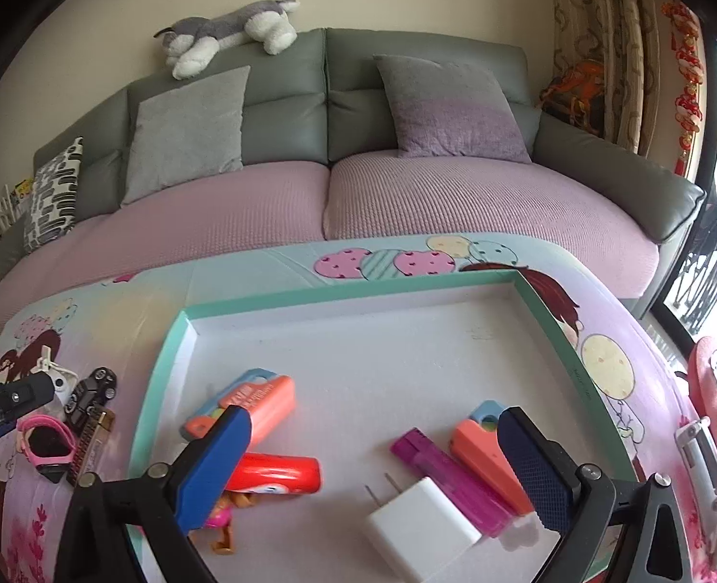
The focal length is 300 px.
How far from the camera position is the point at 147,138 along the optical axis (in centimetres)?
62.7

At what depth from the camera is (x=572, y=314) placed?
22.2cm

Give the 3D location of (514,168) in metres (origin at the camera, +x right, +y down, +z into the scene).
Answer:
(0.392, -0.327, 0.643)

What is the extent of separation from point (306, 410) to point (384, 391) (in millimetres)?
52

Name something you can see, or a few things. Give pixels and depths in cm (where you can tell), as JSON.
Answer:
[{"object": "plush dog", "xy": [227, 29]}, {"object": "teal-rimmed tray", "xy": [347, 290], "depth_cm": 23.0}, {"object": "red stool", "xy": [704, 401]}, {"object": "purple lighter", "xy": [444, 468], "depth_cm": 13.3}, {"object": "white charger", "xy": [424, 526], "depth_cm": 9.7}, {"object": "orange-and-blue case", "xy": [482, 444], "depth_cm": 13.0}]

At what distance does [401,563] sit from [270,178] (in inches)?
26.95

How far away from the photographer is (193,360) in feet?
0.698

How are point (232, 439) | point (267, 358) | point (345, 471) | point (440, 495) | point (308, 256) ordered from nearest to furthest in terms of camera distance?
point (232, 439), point (440, 495), point (345, 471), point (267, 358), point (308, 256)

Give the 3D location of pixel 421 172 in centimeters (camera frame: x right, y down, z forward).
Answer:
(12.5, -24.5, 56.5)

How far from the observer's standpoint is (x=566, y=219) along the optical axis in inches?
17.20

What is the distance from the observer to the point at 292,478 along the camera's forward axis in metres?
0.121

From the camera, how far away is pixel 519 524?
0.348ft

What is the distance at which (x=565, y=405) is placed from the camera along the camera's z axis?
0.157m

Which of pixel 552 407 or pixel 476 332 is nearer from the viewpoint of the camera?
pixel 552 407

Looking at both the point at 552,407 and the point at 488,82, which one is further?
the point at 488,82

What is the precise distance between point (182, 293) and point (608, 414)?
390 mm

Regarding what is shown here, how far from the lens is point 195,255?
0.386 m

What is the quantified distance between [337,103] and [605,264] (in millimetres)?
844
